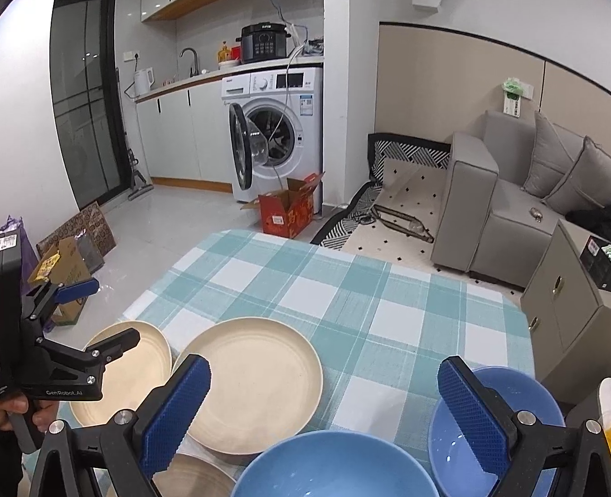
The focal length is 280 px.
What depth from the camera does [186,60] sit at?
79.85 inches

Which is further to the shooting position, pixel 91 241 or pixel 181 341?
pixel 91 241

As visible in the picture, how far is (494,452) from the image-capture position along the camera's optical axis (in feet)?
0.168

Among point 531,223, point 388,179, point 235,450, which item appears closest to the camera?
point 235,450

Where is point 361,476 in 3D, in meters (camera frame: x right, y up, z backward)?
(0.050, -0.210, -0.190)

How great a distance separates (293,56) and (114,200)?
75.60 inches

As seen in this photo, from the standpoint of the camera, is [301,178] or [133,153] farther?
[133,153]

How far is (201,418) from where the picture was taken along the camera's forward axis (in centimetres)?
28.0

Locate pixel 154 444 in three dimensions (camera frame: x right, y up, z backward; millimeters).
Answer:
(-48, -57, -59)

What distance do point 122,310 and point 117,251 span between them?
1.960 ft

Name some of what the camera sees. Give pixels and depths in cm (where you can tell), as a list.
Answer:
- beige cabinet [591, 307]
- red box [286, 209]: 134.4 cm
- grey sofa [492, 203]

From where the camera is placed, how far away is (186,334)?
39.4 centimetres

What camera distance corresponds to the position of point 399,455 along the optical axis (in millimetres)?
171

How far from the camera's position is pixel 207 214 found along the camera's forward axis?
1.735 meters

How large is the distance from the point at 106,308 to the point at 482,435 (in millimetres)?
1449

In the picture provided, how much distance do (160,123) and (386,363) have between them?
7.821ft

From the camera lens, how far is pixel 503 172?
1278 mm

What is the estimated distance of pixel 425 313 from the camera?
0.408m
